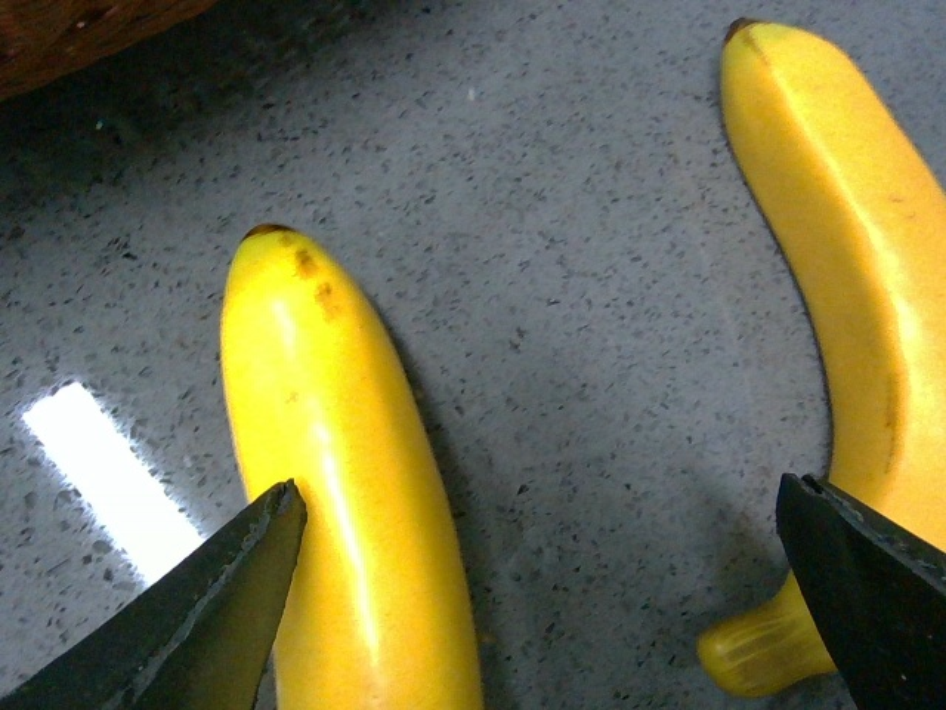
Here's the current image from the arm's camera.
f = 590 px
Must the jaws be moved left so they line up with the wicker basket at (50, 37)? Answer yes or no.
Yes.
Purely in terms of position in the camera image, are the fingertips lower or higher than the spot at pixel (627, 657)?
Higher.
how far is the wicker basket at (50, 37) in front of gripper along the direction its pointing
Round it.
Roughly 6cm.
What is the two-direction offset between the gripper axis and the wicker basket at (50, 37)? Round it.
9cm to the left, then 7cm up.
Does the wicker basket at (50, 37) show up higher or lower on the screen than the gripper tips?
Higher.
